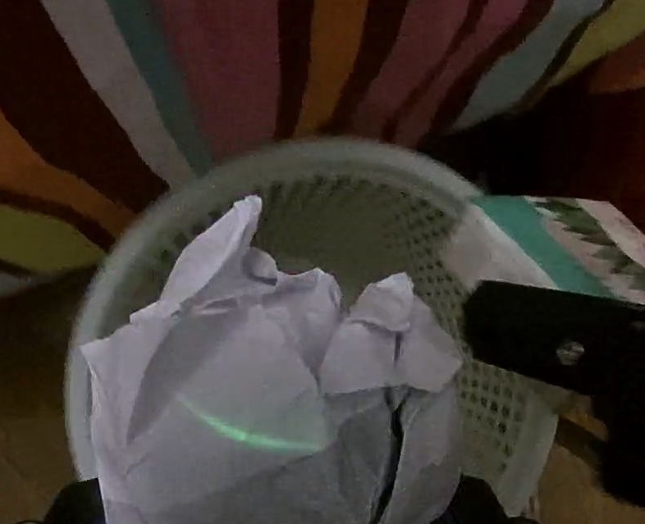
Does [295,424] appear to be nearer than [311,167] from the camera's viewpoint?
Yes

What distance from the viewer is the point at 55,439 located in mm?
377

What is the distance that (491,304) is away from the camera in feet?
0.356

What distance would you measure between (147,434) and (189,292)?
0.078 feet

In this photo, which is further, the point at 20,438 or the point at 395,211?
the point at 20,438

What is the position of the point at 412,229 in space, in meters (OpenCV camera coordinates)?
(0.050, -0.019, 0.281)

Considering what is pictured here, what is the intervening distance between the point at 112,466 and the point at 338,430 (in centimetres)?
3.5

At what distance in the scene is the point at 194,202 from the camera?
21.3cm

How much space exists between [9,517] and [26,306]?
0.205m

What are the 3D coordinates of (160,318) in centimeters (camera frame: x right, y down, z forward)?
(-2.5, 0.8, 7.4)

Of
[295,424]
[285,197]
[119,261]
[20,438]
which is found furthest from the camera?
[20,438]

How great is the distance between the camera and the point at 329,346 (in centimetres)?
7.7

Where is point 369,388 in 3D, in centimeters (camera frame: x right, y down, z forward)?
(0.7, 1.9, 7.3)

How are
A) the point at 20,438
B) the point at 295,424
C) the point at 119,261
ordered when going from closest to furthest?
the point at 295,424 → the point at 119,261 → the point at 20,438

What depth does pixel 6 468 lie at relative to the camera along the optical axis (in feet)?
1.195

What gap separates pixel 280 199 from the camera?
0.827 feet

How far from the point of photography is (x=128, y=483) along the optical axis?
6.5 centimetres

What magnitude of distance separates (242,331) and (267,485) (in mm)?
23

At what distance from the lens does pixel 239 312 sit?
3.03 inches

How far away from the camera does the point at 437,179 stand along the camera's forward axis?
234mm

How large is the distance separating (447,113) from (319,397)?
22.7 cm

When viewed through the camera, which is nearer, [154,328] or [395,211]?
[154,328]

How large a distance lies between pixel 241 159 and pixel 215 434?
0.525 feet
